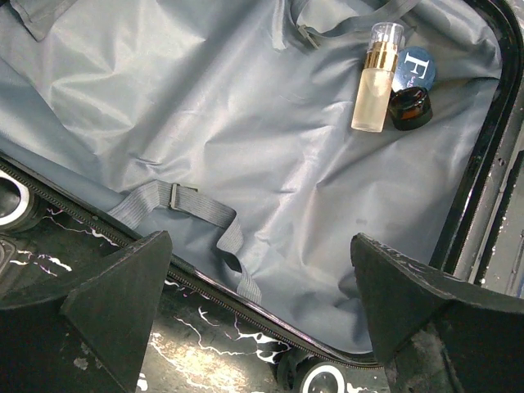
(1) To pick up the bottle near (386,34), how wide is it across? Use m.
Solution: about 0.034 meters
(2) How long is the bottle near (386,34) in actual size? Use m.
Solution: about 0.126 meters
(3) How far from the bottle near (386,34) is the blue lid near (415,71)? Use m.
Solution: about 0.063 meters
